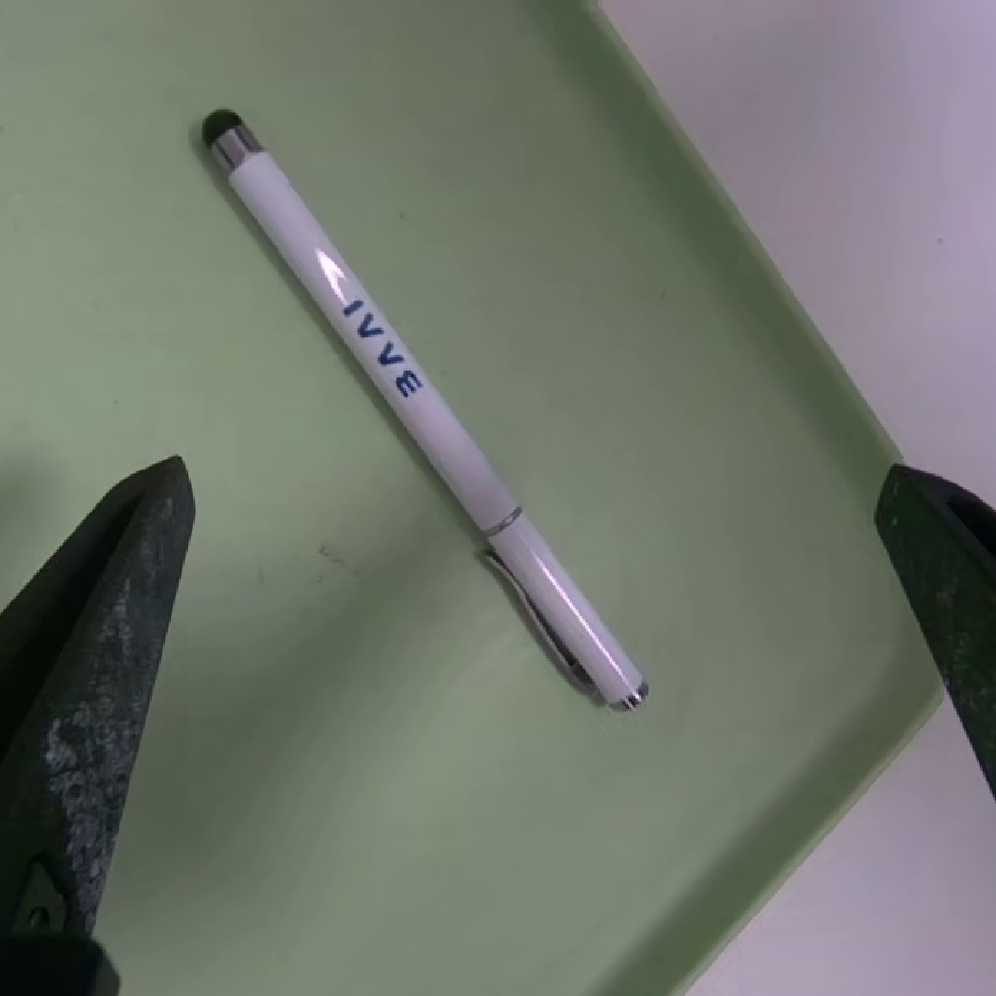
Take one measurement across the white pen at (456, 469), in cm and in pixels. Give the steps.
Real size: about 13.8 cm
Endpoints: (206, 119), (628, 709)
Size in the image = sqrt((628 - 206)^2 + (709 - 119)^2) = 725 px
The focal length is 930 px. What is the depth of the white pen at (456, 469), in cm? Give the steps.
Distance = focal length * real size / size in the image = 930 * 13.8 / 725 = 17.7 cm
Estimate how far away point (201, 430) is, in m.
0.170
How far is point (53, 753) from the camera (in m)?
0.079
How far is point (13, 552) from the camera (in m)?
0.161
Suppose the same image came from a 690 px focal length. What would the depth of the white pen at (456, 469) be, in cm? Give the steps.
Distance = focal length * real size / size in the image = 690 * 13.8 / 725 = 13.1 cm
